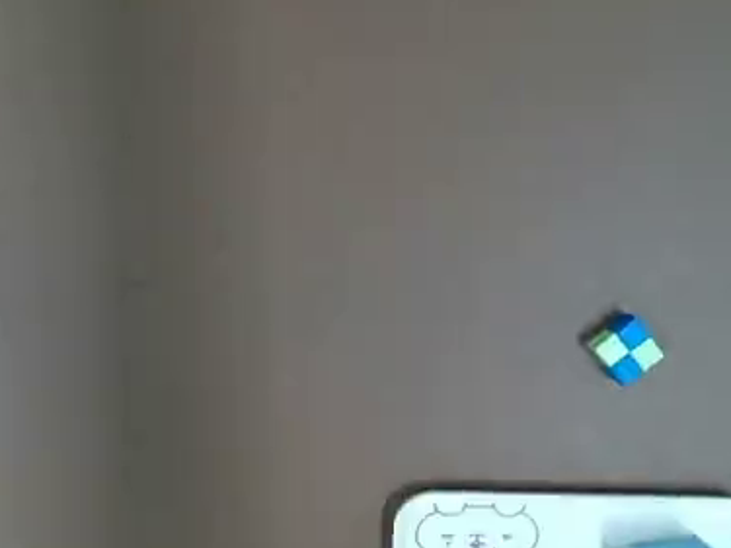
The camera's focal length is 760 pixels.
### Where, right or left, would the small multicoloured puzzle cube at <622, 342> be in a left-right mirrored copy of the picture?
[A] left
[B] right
[A] left

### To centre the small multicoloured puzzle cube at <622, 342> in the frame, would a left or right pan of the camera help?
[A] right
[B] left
[A] right

